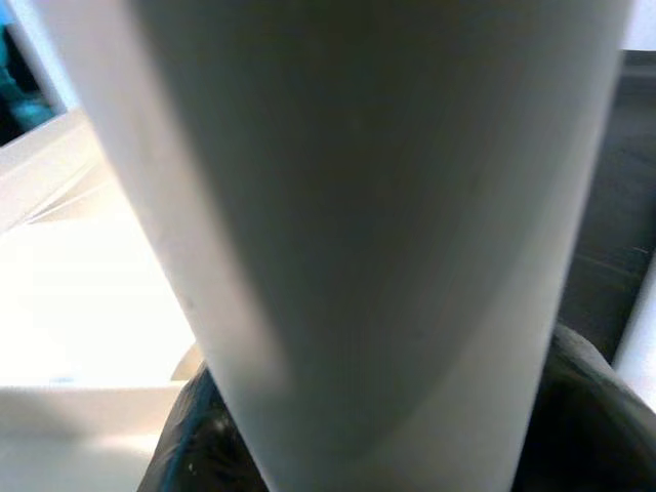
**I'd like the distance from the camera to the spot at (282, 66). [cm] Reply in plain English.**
Looks like 4.1 cm.

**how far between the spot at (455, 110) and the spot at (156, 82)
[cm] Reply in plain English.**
roughly 3.4 cm

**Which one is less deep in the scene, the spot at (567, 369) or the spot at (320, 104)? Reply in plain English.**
It's the spot at (320, 104).

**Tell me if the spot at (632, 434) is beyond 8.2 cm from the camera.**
no

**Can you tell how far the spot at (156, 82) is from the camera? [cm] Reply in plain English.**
Depth: 4.8 cm.

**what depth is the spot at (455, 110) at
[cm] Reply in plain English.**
About 4.4 cm.

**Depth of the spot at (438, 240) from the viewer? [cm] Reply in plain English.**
Approximately 4.8 cm.

